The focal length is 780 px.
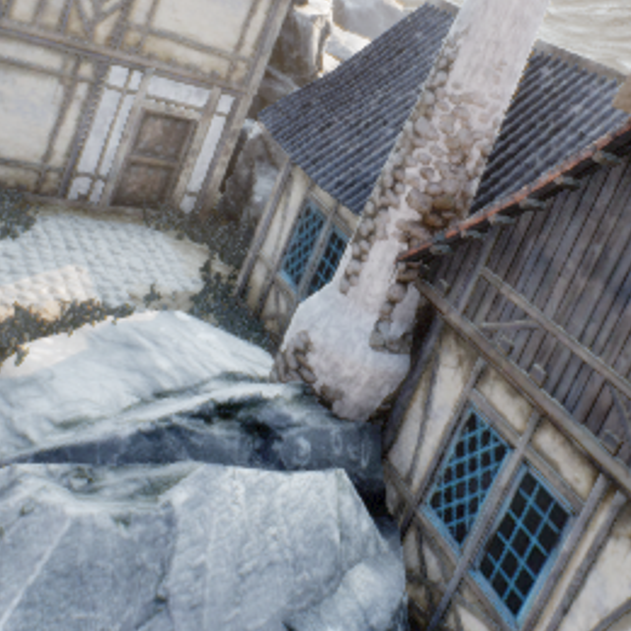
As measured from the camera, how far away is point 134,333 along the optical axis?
11120 mm

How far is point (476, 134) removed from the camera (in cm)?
813

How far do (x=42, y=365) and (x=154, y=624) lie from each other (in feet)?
14.6

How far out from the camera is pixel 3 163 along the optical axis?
13965 mm

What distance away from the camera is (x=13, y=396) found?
9161 millimetres

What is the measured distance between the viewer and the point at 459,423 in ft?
27.5

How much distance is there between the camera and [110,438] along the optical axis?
299 inches

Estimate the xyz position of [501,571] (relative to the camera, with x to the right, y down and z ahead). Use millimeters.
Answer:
(1784, 2301, 7847)

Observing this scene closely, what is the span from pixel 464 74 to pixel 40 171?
30.1ft

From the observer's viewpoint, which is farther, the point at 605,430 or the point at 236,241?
the point at 236,241

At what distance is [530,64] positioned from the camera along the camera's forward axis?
10862 mm

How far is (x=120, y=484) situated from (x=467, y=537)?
340cm

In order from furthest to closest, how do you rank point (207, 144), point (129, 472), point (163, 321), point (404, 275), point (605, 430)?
point (207, 144) → point (163, 321) → point (404, 275) → point (129, 472) → point (605, 430)

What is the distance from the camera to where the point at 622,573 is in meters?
6.75

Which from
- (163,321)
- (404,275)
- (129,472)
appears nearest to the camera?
(129,472)

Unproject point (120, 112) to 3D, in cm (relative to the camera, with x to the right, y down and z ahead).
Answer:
(-359, -383, 1431)

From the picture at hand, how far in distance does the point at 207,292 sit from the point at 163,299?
2.68 feet

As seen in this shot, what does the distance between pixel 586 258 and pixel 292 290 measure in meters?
6.18

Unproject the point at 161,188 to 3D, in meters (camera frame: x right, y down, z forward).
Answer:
(-3.04, -2.65, 15.68)

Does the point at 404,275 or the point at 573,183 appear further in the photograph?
the point at 404,275

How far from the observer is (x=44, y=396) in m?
9.32

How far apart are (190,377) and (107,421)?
233 centimetres
